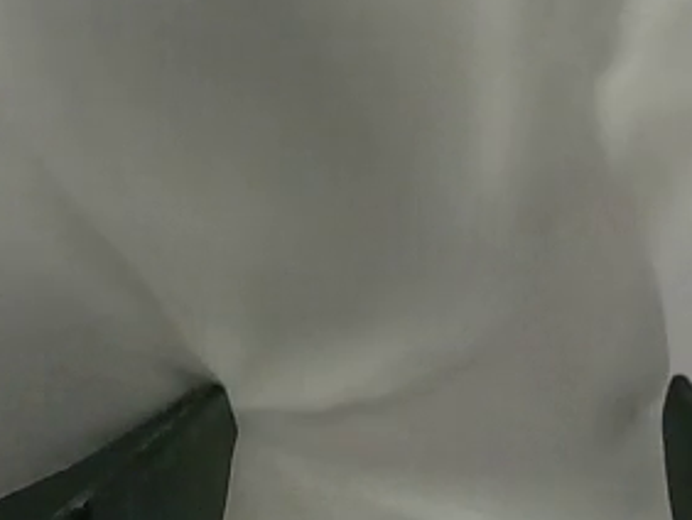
please estimate depth for pixel x=104, y=226
Use centimetres. Digits only. 13
please estimate depth for pixel x=128, y=423
Use centimetres. Digits only. 15
What's the distance from my viewpoint to pixel x=20, y=62, in centimetres? Digits only. 12
how far between pixel x=104, y=226 and pixel x=128, y=423
Use centimetres. Digits only. 3
